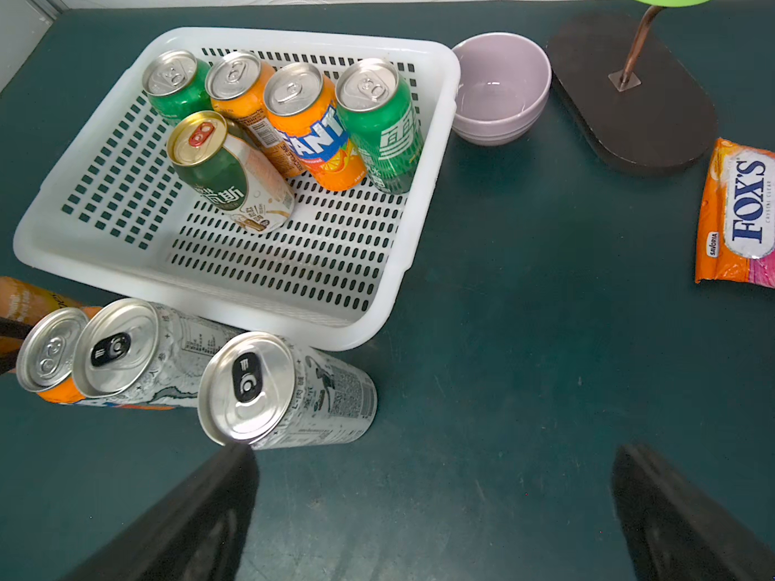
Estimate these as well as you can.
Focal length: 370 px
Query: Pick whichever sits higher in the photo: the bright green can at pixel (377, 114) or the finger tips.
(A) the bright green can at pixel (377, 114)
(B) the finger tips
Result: A
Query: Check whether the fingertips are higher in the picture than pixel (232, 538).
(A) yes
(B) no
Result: A
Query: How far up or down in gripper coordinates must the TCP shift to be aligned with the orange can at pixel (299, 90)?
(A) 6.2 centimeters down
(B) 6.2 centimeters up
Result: B
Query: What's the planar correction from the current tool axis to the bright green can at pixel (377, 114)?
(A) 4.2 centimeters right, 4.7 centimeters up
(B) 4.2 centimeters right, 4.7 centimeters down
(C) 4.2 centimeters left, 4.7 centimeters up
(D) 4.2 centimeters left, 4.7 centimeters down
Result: C
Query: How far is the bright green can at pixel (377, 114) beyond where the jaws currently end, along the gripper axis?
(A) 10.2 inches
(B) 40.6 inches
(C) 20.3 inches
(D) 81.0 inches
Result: A
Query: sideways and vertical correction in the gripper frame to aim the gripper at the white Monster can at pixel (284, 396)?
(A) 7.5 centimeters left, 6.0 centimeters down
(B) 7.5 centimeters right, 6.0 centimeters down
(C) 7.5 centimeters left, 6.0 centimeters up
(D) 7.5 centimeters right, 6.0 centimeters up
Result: A
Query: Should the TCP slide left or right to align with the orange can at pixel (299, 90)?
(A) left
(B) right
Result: A
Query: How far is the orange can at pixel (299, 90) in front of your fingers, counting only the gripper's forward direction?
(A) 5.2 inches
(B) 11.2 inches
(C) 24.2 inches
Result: B
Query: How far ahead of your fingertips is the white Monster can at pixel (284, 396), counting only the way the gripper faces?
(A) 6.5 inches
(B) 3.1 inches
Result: B
